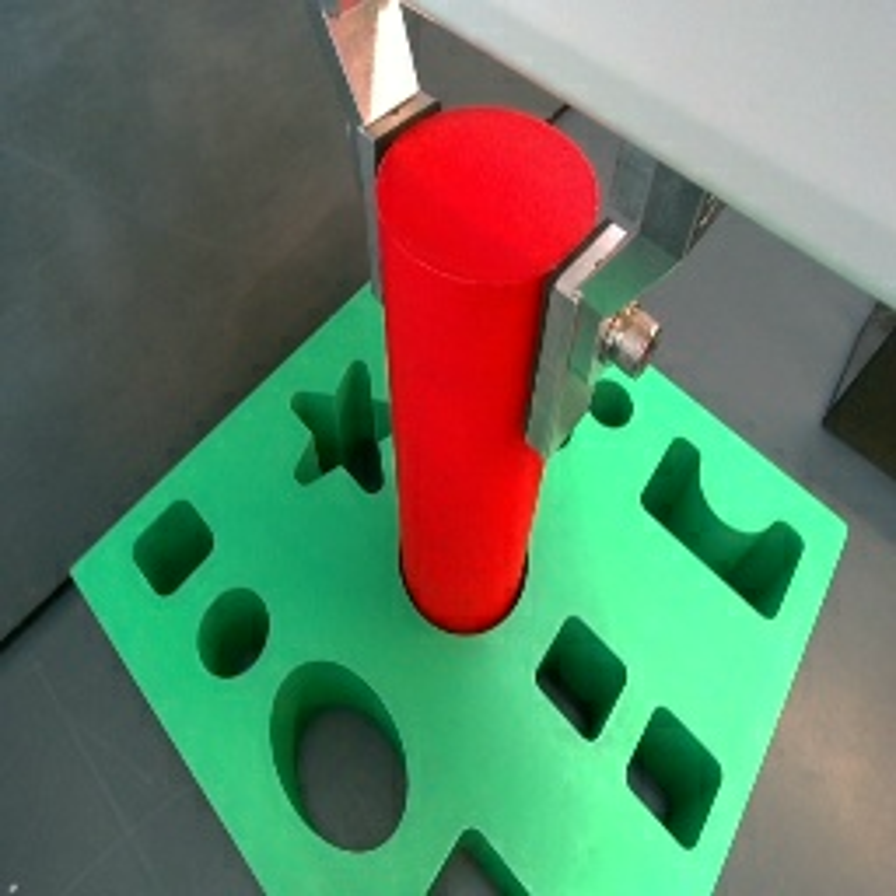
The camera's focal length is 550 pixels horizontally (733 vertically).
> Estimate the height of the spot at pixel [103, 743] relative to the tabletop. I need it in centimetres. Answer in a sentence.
It's 0.0 cm up.
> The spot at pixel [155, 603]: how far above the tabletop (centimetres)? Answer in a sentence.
It's 4.8 cm up.
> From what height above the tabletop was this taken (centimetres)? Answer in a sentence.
It's 25.0 cm up.
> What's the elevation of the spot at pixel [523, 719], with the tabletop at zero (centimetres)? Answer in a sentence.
Its height is 4.7 cm.
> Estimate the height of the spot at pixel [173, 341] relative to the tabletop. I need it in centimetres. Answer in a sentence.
Its height is 1.9 cm.
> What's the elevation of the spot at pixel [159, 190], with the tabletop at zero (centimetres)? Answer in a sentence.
Its height is 6.8 cm.
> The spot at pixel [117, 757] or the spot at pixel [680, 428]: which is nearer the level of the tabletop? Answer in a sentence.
It's the spot at pixel [117, 757].
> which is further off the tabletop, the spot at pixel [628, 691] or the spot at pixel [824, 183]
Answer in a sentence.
The spot at pixel [824, 183] is higher.
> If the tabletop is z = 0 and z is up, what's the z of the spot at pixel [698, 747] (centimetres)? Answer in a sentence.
Its height is 4.4 cm.
